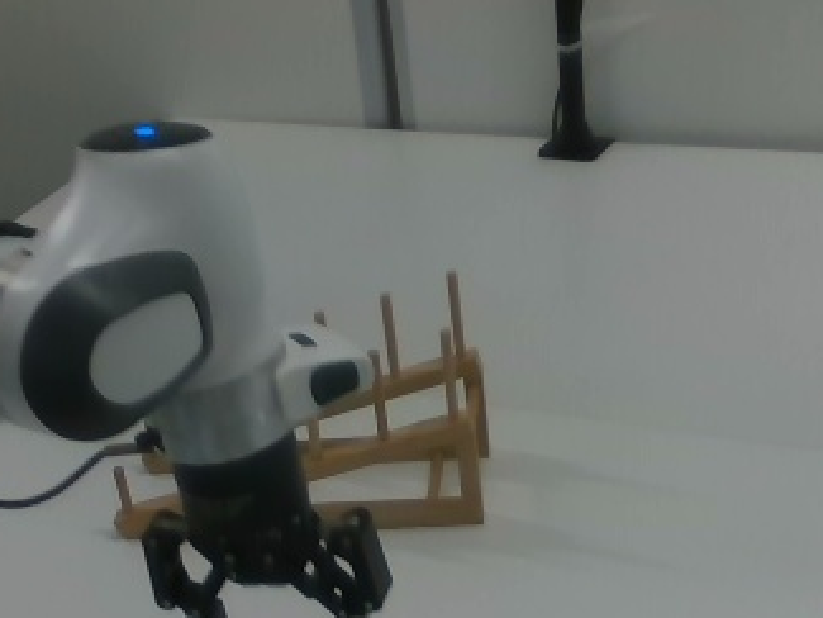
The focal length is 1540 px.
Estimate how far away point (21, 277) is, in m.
0.74
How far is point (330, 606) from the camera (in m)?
0.92
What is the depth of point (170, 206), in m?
0.77
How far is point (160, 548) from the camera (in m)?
0.93
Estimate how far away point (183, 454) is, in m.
0.85
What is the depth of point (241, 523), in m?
0.87
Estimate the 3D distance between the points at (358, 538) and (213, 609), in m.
0.13
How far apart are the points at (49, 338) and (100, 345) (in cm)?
2.4
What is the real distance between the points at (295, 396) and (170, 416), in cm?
7.0
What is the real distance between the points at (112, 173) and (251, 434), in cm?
16.3
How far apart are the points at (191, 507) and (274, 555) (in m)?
0.06
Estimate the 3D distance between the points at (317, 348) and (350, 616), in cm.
16.6
